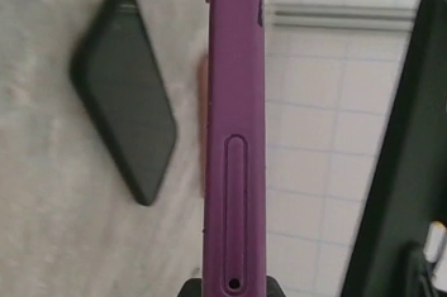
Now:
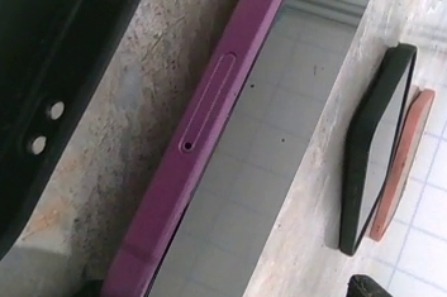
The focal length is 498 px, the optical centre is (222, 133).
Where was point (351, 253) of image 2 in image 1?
[149, 203]
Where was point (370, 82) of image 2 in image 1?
[88, 28]
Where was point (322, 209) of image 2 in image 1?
[65, 153]
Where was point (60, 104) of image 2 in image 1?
out of view
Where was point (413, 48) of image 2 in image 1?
out of view
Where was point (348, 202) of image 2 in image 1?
[111, 148]
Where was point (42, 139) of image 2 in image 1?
out of view
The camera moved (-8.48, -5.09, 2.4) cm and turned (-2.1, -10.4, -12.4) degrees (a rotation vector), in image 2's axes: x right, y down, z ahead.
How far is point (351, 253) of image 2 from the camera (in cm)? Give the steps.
In image 1: (149, 203)
Lens distortion: small
Without the rotation = (149, 203) rotated by (2.1, 10.4, 12.4) degrees = (228, 176)
Shift in x = 228 - 351 = -123 px
Pixels from centre = 228 - 222 = 6 px
Depth = (focal length · move right - pixels from centre · move ahead) / shift = (498 · (-8.48) - 6 · 2.4) / (-123) = (-4223.04 - 14.4) / (-123) = -4237.44 / (-123) = 34.5 cm
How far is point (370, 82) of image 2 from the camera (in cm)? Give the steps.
In image 1: (88, 28)
Lens distortion: small
Without the rotation = (88, 28) rotated by (2.1, 10.4, 12.4) degrees = (207, -4)
Shift in x = 207 - 370 = -163 px
Pixels from centre = 207 - 222 = -15 px
Depth = (focal length · move right - pixels from centre · move ahead) / shift = (498 · (-8.48) - (-15) · 2.4) / (-163) = (-4223.04 - (-36)) / (-163) = -4187.04 / (-163) = 25.7 cm
